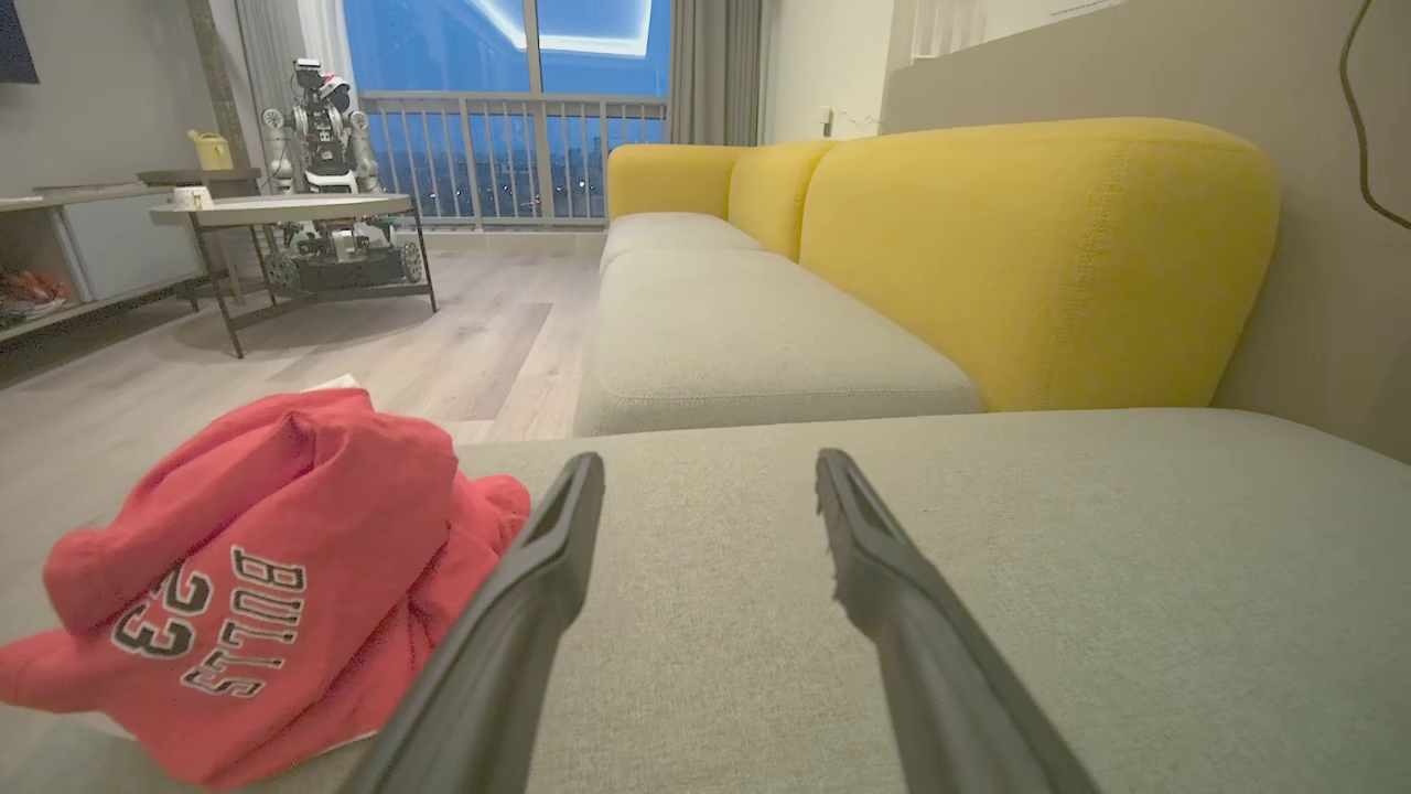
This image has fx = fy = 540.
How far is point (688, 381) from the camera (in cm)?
67.6
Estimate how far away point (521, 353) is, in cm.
165.3
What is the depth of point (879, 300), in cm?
105.1
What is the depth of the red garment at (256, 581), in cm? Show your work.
Physical size ≈ 15.0 cm
Edges: (143, 743), (375, 413)
Size in the image = √((375 − 143)² + (743 − 413)²) = 403 px
Depth = focal length × physical size ÷ size in the image = 540 × 15.0 ÷ 403 = 20.1 cm
